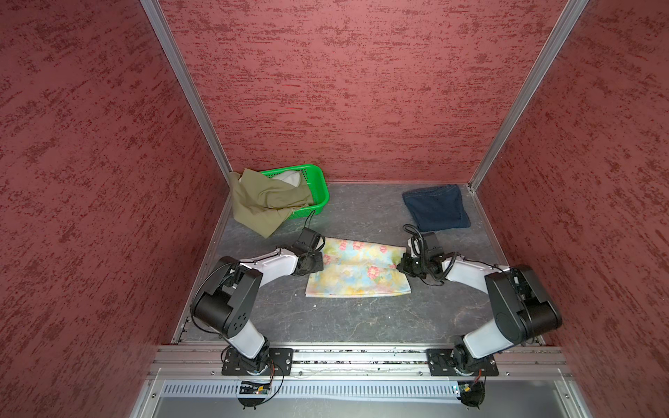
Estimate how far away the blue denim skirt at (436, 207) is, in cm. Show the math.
Opposite edges: (410, 210), (462, 204)
Physical size ≈ 22.1 cm
Size in the image = sqrt((462 - 410)^2 + (210 - 204)^2) = 52 px
Focal length ≈ 250 px
Distance from the camera = focal length * physical size / size in the image = 250 * 22.1 / 52 = 106.2 cm
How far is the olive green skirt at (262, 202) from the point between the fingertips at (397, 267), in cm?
65.2
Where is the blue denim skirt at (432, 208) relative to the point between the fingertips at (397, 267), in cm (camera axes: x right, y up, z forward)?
19.2, 22.5, 17.0
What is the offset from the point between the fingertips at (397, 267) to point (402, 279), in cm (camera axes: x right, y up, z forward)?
0.5, -2.9, -6.1
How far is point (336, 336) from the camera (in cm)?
80.2
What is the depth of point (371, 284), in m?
0.901
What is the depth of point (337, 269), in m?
0.946
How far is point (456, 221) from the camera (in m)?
1.066
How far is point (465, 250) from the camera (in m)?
1.016
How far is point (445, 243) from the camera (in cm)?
103.6
